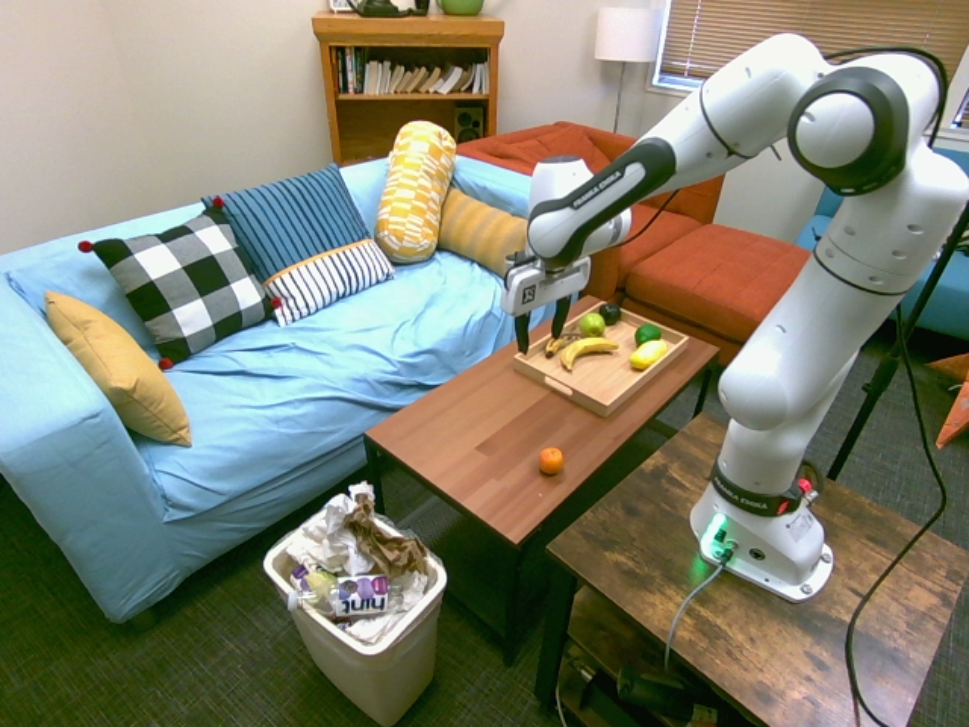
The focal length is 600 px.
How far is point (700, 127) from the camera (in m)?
0.730
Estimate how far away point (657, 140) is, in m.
0.751
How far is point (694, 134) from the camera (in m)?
0.736
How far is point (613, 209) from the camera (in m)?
0.809
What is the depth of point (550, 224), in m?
0.869
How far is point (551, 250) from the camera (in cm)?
88.2
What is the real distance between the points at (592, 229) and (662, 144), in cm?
14.6
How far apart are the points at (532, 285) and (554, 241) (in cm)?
17.5
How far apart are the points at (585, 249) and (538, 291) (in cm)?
17.8
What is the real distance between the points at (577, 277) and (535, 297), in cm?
11.1
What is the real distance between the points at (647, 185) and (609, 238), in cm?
16.0
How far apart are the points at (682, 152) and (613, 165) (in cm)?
8.6
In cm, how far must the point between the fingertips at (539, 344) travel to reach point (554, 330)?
4.4
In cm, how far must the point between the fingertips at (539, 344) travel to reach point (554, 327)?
4.6
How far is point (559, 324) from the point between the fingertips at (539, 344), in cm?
5.4
